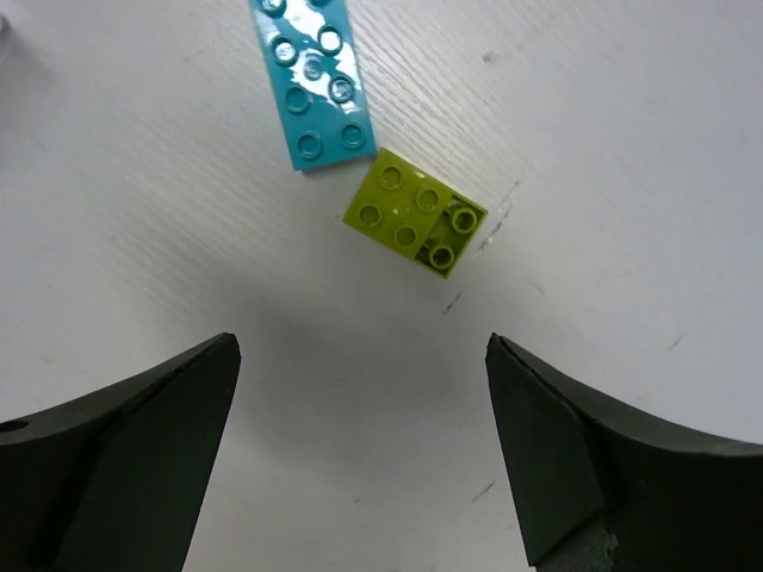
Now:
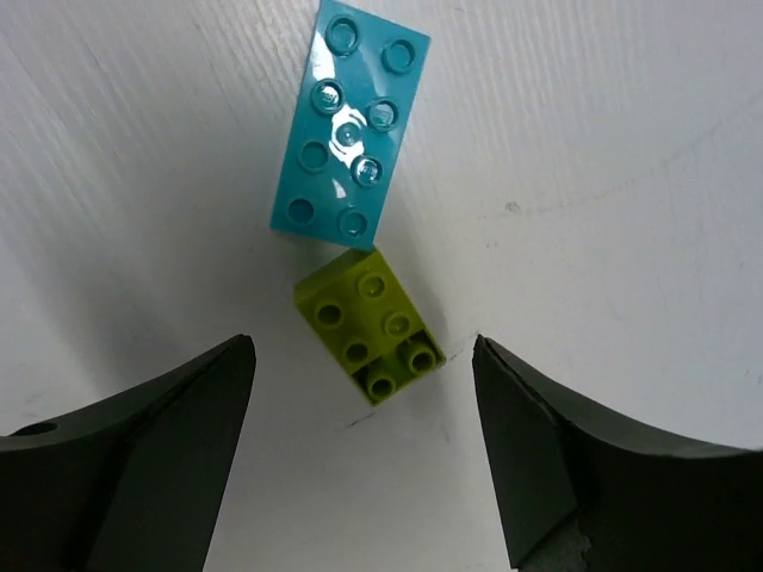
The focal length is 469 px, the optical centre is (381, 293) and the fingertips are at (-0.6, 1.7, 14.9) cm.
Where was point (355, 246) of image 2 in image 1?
[364, 152]
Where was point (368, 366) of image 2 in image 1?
[425, 246]
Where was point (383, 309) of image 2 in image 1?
[408, 191]
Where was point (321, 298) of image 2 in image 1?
[357, 205]
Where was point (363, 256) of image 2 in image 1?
[374, 157]
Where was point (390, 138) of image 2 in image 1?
[344, 55]
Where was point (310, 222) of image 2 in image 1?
[318, 151]
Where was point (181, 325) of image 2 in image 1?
[268, 275]
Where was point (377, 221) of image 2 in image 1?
[370, 123]
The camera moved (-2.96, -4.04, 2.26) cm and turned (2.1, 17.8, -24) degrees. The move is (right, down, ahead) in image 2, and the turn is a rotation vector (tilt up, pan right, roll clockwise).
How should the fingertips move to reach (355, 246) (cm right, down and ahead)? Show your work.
Same point in image 1: (364, 152)
Lens distortion: small
Corrected for the turn = (364, 152) rotated by (-2.1, -17.8, 24) degrees = (276, 139)
Disparity in y = 139 - 246 = -107 px
Pixels from centre = 139 - 293 = -154 px
Depth = (focal length · move down - pixels from centre · move ahead) / disparity = (469 · (-4.04) - (-154) · 2.26) / (-107) = (-1894.76 - (-348.04)) / (-107) = -1546.72 / (-107) = 14.5 cm
Right of the camera = (x - centre x) · depth / focal length = (355 - 381) · 14.5 / 469 = -0.8 cm
Down from the camera = (y - centre y) · depth / focal length = (246 - 293) · 14.5 / 469 = -1.5 cm
From the fingertips = (right, down, depth) - fingertips = (-0.8, -1.5, 14.5) - (-0.6, 1.7, 14.9) = (-0.2, -3.2, -0.4) cm
Between the fingers? no
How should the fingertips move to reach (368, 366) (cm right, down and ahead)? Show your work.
Same point in image 1: (425, 246)
Lens distortion: small
Corrected for the turn = (425, 246) rotated by (-2.1, -17.8, 24) degrees = (294, 254)
Disparity in y = 254 - 366 = -112 px
Pixels from centre = 254 - 293 = -39 px
Depth = (focal length · move down - pixels from centre · move ahead) / disparity = (469 · (-4.04) - (-39) · 2.26) / (-112) = (-1894.76 - (-88.14)) / (-112) = -1806.62 / (-112) = 16.1 cm
Right of the camera = (x - centre x) · depth / focal length = (368 - 381) · 16.1 / 469 = -0.4 cm
Down from the camera = (y - centre y) · depth / focal length = (366 - 293) · 16.1 / 469 = 2.5 cm
From the fingertips = (right, down, depth) - fingertips = (-0.4, 2.5, 16.1) - (-0.6, 1.7, 14.9) = (0.2, 0.8, 1.2) cm
Between the fingers? maybe
